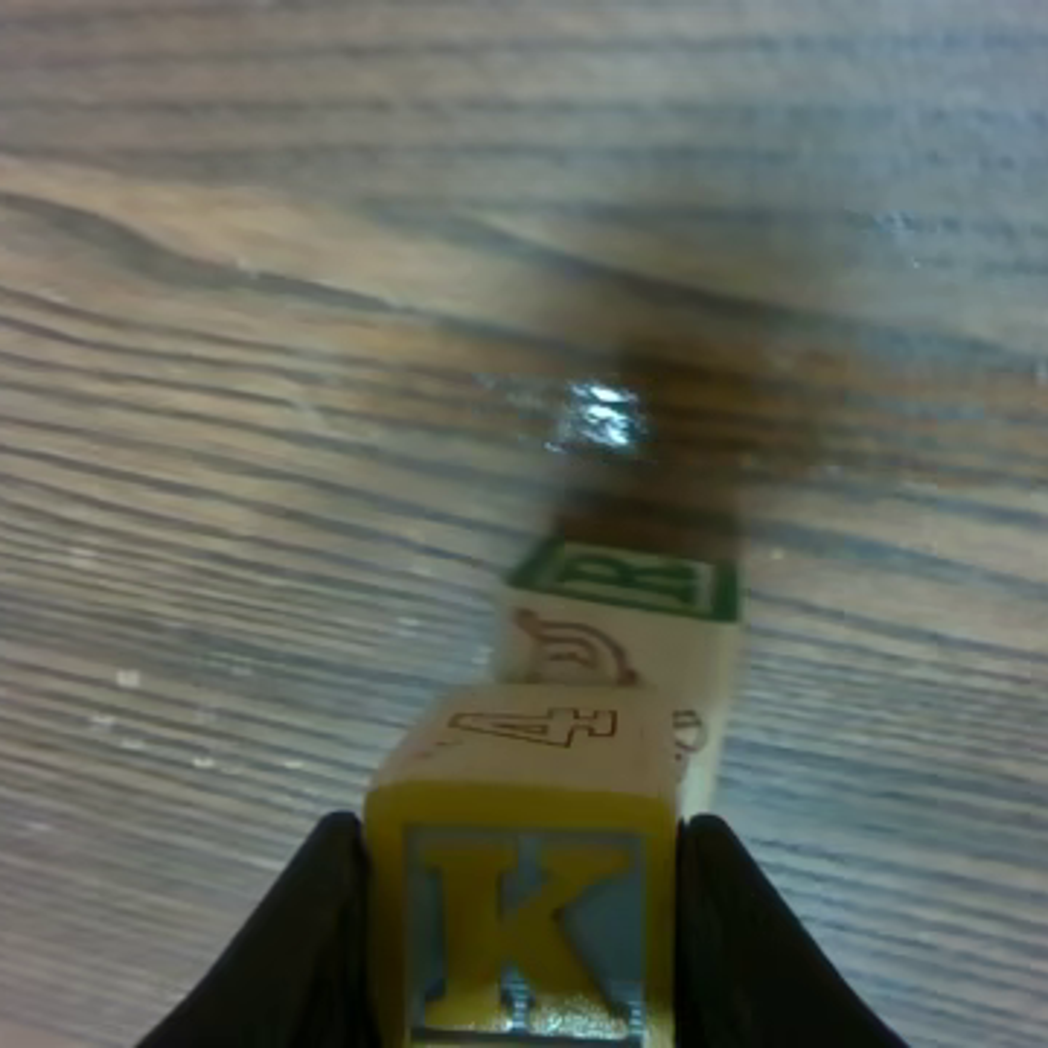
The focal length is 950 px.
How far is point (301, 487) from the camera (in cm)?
15.2
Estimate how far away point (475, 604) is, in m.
0.151
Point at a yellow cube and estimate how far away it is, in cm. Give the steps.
Location: (522, 790)
Endpoints: (373, 863), (673, 867)
Size in pixels = √((673 - 373)² + (867 - 863)²) = 300 px
Actual size ≈ 2.5 cm
Depth = focal length × actual size / size in pixels = 950 × 2.5 / 300 = 7.9 cm
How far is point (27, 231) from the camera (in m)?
0.152
